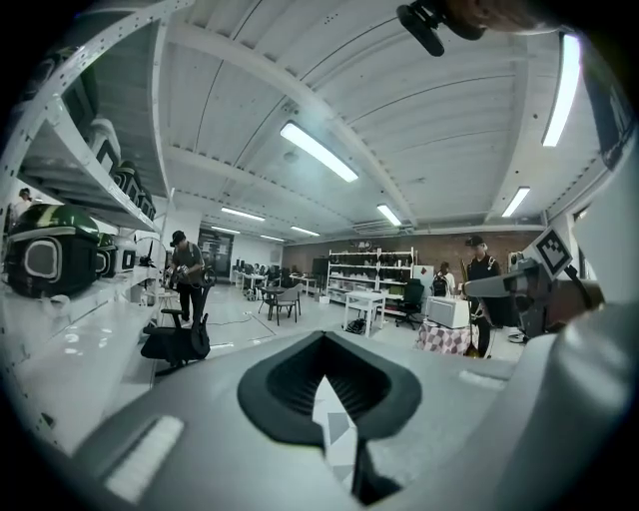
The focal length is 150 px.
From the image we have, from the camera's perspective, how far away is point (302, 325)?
2.85m

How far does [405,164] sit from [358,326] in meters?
3.00

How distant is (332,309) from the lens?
4.29 meters

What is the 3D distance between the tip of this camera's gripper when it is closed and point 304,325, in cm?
308.2

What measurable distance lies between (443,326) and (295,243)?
5453 mm

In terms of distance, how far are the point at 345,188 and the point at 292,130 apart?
1863 millimetres

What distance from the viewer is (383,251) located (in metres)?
4.55

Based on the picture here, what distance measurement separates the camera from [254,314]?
3101mm

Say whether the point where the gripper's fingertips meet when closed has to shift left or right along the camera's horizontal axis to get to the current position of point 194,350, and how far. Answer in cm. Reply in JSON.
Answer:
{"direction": "left", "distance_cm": 97.5}

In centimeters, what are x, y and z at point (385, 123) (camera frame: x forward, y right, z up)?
(128.4, 73.6, 149.0)

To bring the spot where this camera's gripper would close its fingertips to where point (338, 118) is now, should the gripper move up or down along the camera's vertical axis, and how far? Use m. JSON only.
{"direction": "up", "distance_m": 1.522}

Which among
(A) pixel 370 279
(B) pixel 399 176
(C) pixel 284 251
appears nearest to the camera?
(B) pixel 399 176

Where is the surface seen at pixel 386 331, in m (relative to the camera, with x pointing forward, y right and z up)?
(2.765, 1.372, -1.558)

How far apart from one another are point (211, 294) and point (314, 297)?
356.1 cm

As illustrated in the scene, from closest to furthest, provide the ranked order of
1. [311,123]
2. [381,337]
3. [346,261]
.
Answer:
1. [311,123]
2. [381,337]
3. [346,261]

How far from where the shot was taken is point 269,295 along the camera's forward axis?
3.13 meters

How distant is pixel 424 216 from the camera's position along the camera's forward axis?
3.50m

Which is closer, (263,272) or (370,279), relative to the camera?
(370,279)

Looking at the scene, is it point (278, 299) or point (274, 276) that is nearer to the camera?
point (278, 299)

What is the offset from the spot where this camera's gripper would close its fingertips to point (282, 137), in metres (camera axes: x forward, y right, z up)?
(1.555, -0.510, 1.631)

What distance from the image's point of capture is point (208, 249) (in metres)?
4.66

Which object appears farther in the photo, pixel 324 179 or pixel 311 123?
pixel 324 179

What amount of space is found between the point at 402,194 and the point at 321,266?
3.71 metres

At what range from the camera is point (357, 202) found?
11.275 feet

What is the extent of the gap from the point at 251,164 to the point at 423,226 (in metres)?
4.54

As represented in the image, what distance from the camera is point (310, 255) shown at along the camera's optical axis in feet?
19.12

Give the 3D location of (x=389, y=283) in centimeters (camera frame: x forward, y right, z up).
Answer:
(412.8, 203.2, -81.1)
